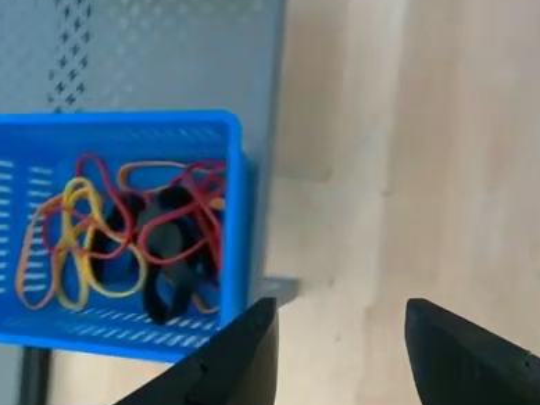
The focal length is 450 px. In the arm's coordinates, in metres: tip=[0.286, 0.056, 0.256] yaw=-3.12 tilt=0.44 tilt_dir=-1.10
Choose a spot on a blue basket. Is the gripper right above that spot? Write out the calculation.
Blue basket: pixel (99, 230)
Where the gripper would land: (380, 272)
Error right in the image ≈ -0.147 m
Error up in the image ≈ 0.028 m
Image right, in the arm's axes = (cos(yaw), sin(yaw)) = (cos(-3.12), sin(-3.12)) = (-1.000, -0.022)
Image up, in the arm's axes = (-sin(yaw), cos(yaw)) = (0.022, -1.000)
Move = error right × image right + error up × image up = -0.147 × (-1.000, -0.022) + 0.028 × (0.022, -1.000) = (0.148, -0.025) m
Goal = tip + move = (0.286, 0.056) + (0.148, -0.025) = (0.434, 0.031) m
Distance to move = √(0.148² + (-0.025)²) = 0.150 m
Lined up (within 0.02 m)? 0.150 ≥ 0.02, so no
